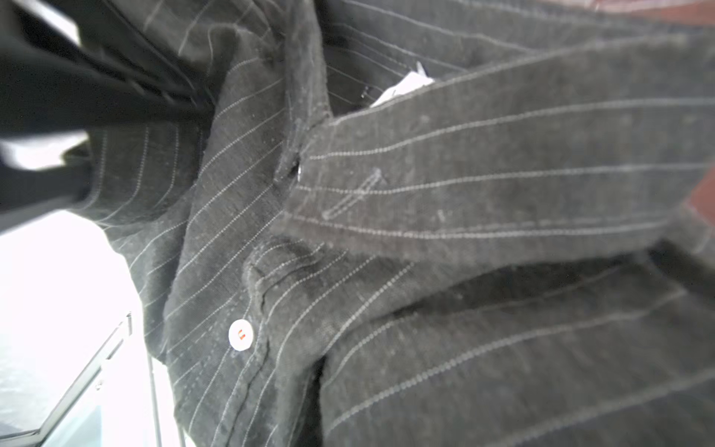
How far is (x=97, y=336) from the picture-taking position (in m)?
0.318

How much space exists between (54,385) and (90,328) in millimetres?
98

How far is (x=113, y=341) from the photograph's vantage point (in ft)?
1.040

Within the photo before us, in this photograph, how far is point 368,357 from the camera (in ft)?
0.242

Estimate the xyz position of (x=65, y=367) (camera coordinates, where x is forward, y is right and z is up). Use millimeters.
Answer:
(317, -358, -169)

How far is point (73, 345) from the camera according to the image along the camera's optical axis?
1.008 ft

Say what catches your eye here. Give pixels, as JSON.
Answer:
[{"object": "white label", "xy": [403, 86]}, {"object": "white button", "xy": [241, 336]}]

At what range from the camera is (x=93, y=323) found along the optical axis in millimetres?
306

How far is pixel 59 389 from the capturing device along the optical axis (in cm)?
32.8

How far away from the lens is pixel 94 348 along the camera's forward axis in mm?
325

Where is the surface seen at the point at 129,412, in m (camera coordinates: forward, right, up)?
(0.253, -0.221, -0.177)

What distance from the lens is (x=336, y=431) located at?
0.063 meters
